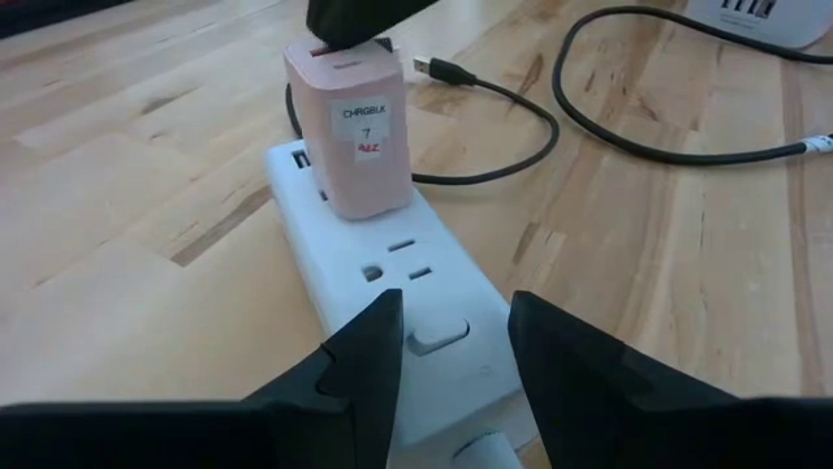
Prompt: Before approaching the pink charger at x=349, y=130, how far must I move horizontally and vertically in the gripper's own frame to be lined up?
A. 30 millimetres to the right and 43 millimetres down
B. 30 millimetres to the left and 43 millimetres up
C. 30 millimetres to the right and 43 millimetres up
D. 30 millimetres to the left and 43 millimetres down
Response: B

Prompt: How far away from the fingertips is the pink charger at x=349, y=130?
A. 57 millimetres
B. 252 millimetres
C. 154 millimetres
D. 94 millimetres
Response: A

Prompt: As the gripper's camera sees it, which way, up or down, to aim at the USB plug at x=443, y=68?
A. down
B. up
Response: B

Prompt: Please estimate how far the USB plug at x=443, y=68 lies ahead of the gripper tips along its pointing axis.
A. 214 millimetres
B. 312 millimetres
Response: A

